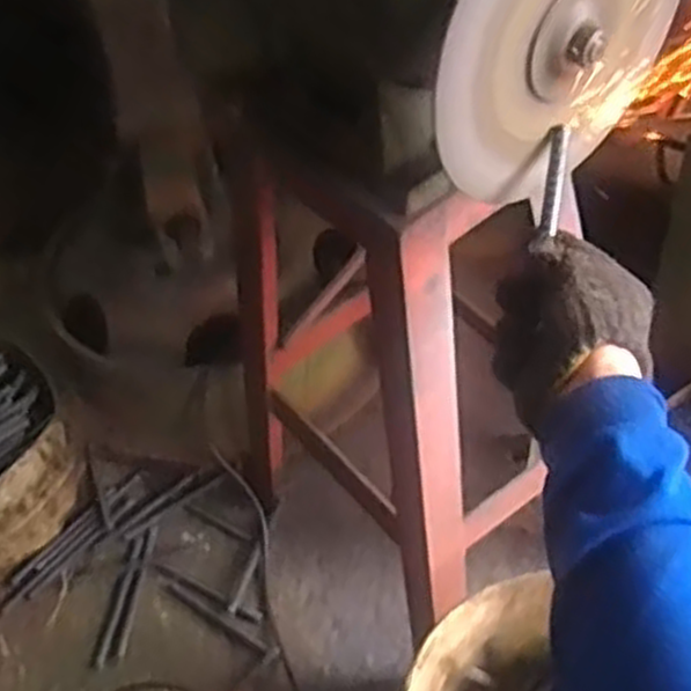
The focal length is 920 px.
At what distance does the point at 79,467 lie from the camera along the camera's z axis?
1317mm

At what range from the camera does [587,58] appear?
555mm

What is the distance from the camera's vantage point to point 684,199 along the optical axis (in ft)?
3.832

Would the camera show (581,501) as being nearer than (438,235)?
Yes

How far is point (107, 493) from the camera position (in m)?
1.333

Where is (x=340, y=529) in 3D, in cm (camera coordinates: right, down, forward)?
(-0.6, 25.8, 128.3)

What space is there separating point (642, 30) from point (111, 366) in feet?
3.096

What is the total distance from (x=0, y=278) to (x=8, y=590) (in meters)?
0.717

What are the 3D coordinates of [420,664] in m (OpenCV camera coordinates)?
(0.071, 0.301, 0.856)

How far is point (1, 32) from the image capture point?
2.257 m

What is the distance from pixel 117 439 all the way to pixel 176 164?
426 millimetres

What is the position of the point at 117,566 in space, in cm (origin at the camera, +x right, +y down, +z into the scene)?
(-30.9, 30.2, 126.7)

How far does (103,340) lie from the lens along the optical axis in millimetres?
1331

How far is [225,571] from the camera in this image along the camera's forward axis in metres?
1.251

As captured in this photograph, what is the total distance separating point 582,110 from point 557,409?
0.232 metres

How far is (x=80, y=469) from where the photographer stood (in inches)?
51.87

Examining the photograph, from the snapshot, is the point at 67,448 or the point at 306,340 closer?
the point at 306,340

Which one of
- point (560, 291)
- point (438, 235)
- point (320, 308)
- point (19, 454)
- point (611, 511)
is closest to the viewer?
point (611, 511)

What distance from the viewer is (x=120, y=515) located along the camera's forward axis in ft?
4.324

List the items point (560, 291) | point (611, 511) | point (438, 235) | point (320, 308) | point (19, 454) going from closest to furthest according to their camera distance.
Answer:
point (611, 511) < point (560, 291) < point (438, 235) < point (320, 308) < point (19, 454)

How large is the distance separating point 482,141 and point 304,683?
2.732 feet

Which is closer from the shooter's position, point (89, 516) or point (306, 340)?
point (306, 340)

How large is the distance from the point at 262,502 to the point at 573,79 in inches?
32.72
